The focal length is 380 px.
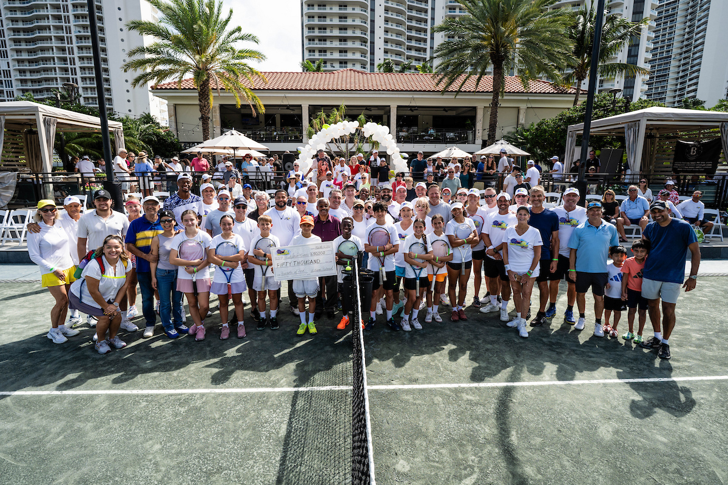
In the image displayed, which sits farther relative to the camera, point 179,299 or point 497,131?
point 497,131

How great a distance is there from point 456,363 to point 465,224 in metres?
2.40

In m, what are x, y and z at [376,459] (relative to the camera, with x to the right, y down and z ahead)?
(0.12, 2.04, 3.54)

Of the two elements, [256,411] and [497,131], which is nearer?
[256,411]

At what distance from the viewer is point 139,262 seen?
238 inches

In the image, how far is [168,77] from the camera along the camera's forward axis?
2169 centimetres

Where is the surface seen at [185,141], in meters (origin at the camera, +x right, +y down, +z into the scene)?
(-16.32, -9.23, 34.47)

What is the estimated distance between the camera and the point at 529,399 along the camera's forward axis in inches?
175

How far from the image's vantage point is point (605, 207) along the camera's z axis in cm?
816

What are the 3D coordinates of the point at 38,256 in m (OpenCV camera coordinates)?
(-4.84, 0.21, 5.61)

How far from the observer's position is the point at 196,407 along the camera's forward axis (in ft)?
14.0

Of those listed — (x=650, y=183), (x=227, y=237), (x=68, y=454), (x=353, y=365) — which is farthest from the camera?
(x=650, y=183)

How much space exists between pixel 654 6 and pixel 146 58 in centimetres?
10208

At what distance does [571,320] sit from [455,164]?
36.2 feet

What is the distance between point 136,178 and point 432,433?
16.0 meters

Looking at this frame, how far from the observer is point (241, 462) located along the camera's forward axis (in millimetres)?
3480

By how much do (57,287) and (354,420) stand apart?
5.07m

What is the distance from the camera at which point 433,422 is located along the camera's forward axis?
159 inches

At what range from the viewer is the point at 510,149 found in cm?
1941

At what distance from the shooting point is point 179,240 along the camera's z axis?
18.7 ft

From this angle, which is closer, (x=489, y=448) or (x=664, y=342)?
(x=489, y=448)

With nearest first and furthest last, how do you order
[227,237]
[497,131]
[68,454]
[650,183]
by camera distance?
[68,454] → [227,237] → [650,183] → [497,131]

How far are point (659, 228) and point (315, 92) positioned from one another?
3139cm
